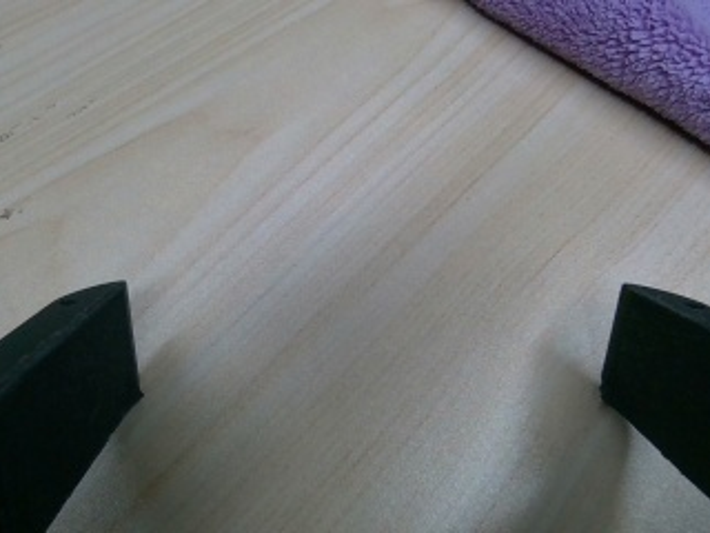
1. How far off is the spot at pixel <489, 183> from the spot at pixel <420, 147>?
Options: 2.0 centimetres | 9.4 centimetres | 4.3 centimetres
2.0 centimetres
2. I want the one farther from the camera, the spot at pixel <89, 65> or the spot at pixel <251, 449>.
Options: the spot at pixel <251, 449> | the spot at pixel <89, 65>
the spot at pixel <89, 65>
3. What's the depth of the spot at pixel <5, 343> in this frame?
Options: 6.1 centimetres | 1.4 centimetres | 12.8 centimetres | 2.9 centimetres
6.1 centimetres
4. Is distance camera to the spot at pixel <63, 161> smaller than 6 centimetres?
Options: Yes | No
No
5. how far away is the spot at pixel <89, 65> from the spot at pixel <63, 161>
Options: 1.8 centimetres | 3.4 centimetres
3.4 centimetres
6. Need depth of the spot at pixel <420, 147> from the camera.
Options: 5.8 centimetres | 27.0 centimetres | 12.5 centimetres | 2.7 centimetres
12.5 centimetres
